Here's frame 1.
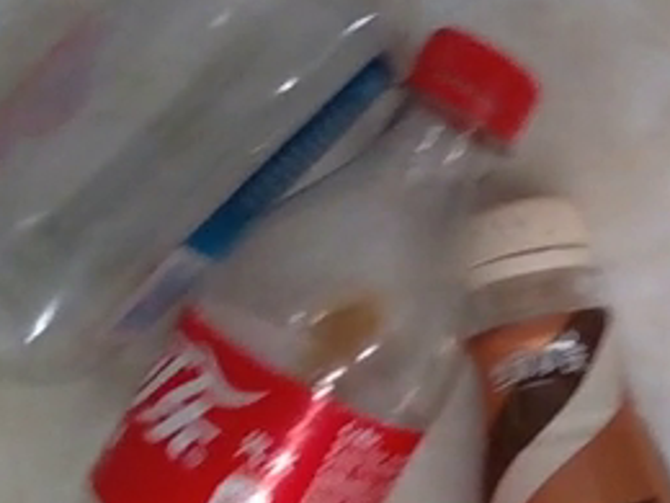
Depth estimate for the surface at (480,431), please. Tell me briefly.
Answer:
Somewhere near 26.3 centimetres.
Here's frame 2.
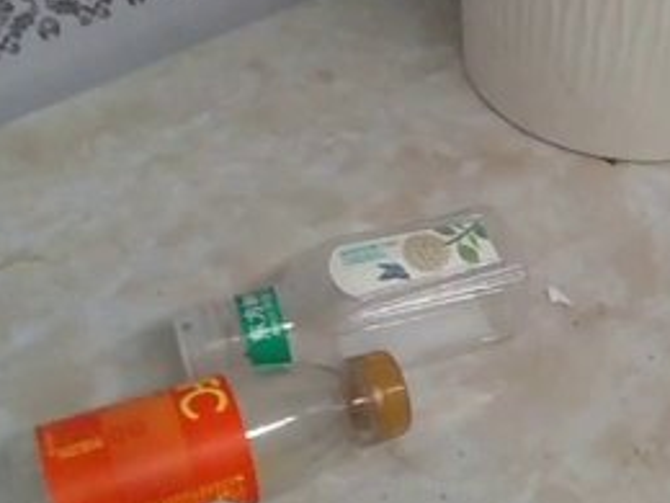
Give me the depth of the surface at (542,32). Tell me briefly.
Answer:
56.0 centimetres from the camera.
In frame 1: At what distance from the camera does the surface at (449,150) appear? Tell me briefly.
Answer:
Roughly 23.9 centimetres.
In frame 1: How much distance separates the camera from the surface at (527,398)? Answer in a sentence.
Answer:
Its depth is about 22.5 centimetres.
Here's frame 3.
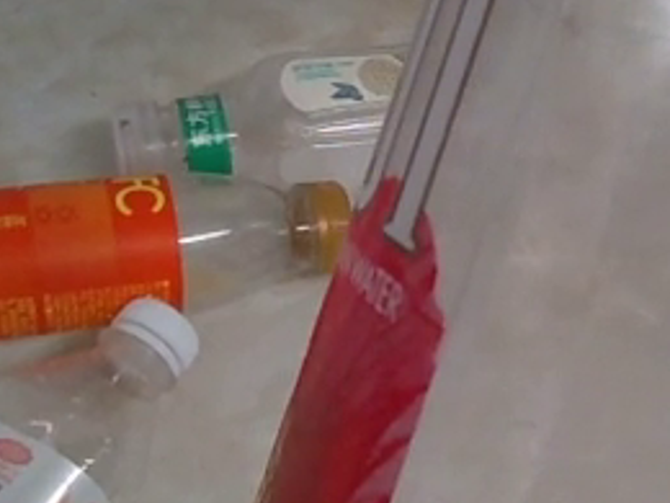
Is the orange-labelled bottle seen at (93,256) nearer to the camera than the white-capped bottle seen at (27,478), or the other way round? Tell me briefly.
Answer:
the white-capped bottle
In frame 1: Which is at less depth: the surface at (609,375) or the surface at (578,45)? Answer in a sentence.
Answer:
It's the surface at (609,375).
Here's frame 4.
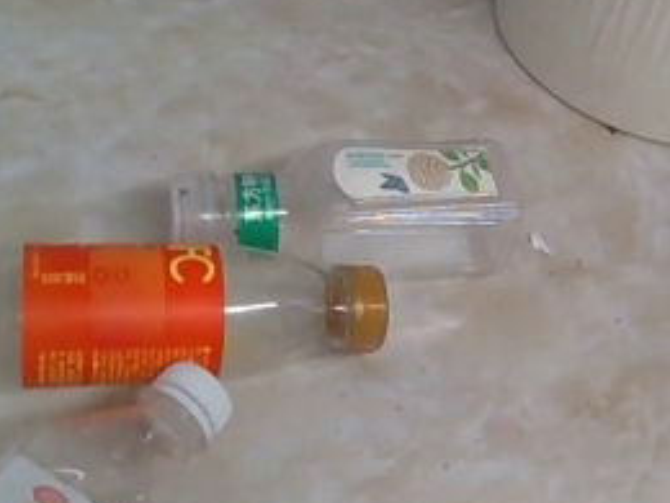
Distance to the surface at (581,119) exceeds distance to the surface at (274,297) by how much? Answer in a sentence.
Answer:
I'd say 17.0 centimetres.
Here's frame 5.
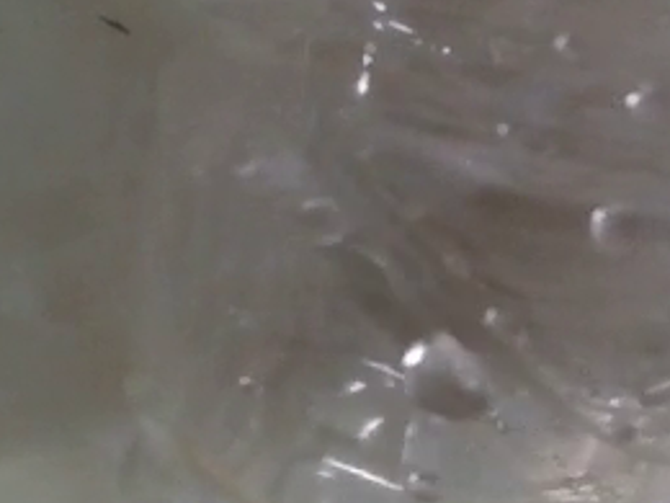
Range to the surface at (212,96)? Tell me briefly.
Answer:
Approximately 9.9 centimetres.
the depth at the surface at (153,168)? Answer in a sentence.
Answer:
It's roughly 10.8 centimetres from the lens.
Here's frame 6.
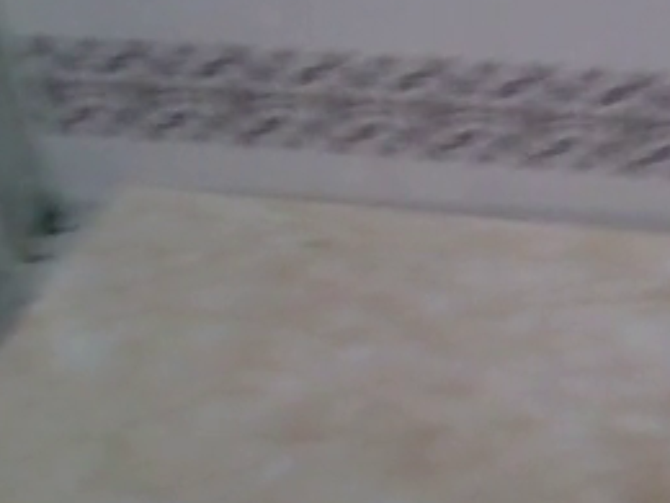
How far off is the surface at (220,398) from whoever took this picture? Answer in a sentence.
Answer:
It's about 53.1 centimetres away.
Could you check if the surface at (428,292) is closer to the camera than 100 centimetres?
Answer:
Yes.
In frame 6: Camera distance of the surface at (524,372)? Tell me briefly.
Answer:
Close to 52.1 centimetres.
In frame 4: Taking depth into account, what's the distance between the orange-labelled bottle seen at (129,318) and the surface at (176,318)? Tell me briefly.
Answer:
1.7 centimetres or so.
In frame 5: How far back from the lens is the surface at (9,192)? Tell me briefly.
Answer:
Somewhere near 11.0 centimetres.
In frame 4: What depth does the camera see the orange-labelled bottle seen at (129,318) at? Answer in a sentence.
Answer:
Its depth is about 41.4 centimetres.
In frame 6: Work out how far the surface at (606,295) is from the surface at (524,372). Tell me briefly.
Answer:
8.0 centimetres
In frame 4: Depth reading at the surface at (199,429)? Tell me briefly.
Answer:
Around 40.3 centimetres.
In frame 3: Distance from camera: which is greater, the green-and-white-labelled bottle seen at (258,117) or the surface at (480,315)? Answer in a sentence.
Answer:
The green-and-white-labelled bottle seen at (258,117) sits farther back.
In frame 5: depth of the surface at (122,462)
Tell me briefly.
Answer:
About 11.9 centimetres.
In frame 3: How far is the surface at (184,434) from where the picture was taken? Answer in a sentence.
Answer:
I'd say 40.8 centimetres.
